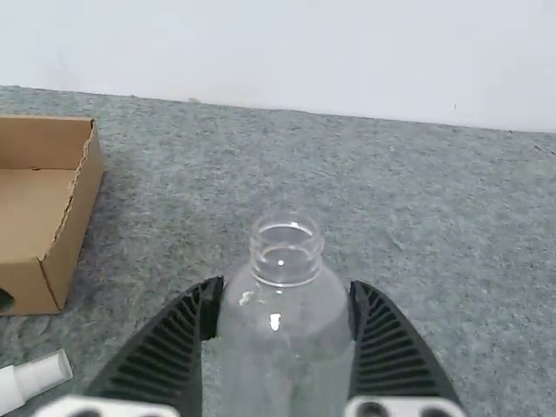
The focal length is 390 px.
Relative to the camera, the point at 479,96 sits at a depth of 51.2 cm.
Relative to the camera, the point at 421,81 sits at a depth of 49.0 cm.
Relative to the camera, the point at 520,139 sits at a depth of 53.1 cm.
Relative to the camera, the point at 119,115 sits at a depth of 43.6 cm.
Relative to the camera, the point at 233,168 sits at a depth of 39.6 cm.
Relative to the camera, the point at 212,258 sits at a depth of 30.6 cm.
